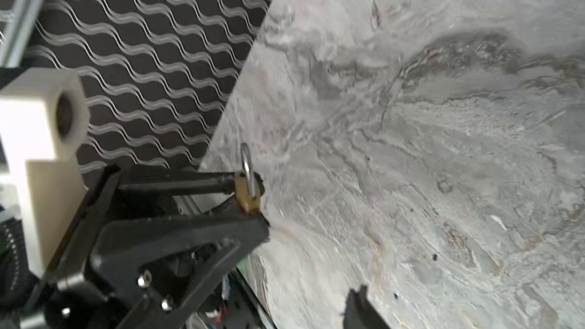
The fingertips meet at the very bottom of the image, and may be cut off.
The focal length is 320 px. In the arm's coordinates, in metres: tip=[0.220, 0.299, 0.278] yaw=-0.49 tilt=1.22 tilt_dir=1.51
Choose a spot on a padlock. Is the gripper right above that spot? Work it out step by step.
Padlock: at (250, 191)
Where the gripper would land: (510, 326)
Gap right in the image ~ -0.036 m
Gap up in the image ~ 0.055 m
Image right, in the arm's axes = (cos(yaw), sin(yaw)) = (cos(-0.49), sin(-0.49)) = (0.882, -0.471)
Image up, in the arm's axes = (-sin(yaw), cos(yaw)) = (0.471, 0.882)
Move = gap right * image right + gap up * image up = -0.036 * (0.882, -0.471) + 0.055 * (0.471, 0.882) = (-0.006, 0.065) m
New position = tip + move = (0.220, 0.299) + (-0.006, 0.065) = (0.214, 0.364) m
Distance to move = sqrt((-0.006)**2 + 0.065**2) = 0.065 m
Lined up (within 0.02 m)? 0.065 >= 0.02, so no
